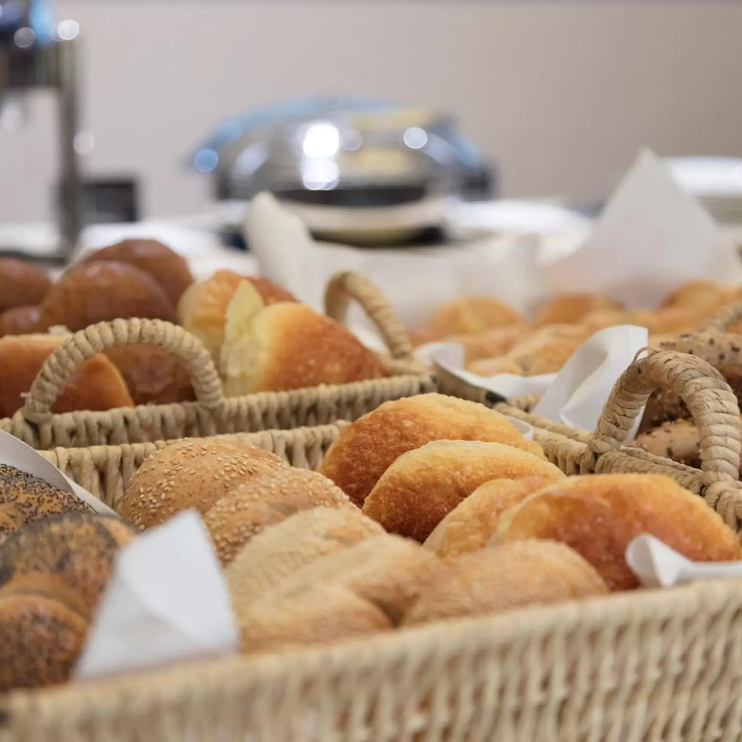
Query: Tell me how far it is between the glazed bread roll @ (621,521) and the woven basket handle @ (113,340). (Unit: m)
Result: Somewhere around 0.357 meters.
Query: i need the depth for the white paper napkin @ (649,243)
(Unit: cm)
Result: Its depth is about 165.1 centimeters.
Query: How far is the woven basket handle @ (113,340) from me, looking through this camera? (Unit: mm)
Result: 1127 millimeters, roughly.
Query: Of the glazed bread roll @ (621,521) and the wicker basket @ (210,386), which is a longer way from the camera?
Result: That would be the wicker basket.
